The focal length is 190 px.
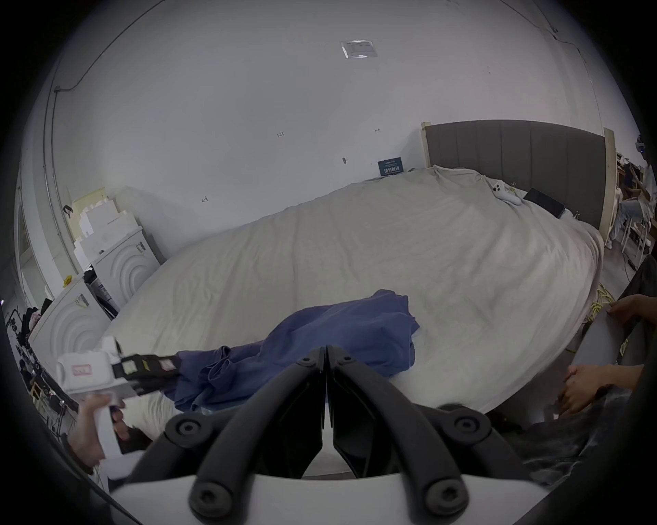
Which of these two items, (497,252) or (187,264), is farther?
(187,264)

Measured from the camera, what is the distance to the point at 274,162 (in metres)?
1.10

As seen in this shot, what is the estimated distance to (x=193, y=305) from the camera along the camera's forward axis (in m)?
0.48

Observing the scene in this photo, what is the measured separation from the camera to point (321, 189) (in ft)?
4.04

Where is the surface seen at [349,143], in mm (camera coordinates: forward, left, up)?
(1103, -131, 770)

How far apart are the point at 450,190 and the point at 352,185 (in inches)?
25.37

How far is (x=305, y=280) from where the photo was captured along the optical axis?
0.45 meters

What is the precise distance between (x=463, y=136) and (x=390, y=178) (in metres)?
0.49

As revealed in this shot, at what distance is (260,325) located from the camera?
0.36 m

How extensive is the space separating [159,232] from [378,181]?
168.6 centimetres

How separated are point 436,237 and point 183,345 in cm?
67.4

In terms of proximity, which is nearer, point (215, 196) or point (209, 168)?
point (209, 168)

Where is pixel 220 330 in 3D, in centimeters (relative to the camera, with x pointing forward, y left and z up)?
(37.1, 23.8, -14.9)

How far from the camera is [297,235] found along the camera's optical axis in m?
0.68

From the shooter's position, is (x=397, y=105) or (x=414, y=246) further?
(x=397, y=105)

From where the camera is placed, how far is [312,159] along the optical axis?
44.32 inches

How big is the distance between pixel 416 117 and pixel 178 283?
1.70 m

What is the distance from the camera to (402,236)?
488mm

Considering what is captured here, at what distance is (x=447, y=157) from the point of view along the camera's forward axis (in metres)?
0.90

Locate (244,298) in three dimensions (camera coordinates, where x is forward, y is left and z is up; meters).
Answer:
(0.450, 0.208, -0.087)

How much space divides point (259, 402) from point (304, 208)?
3.278ft

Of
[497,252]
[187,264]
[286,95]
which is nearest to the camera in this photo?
[497,252]

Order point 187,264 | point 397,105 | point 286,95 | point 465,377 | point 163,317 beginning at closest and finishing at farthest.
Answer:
point 465,377 → point 163,317 → point 187,264 → point 286,95 → point 397,105
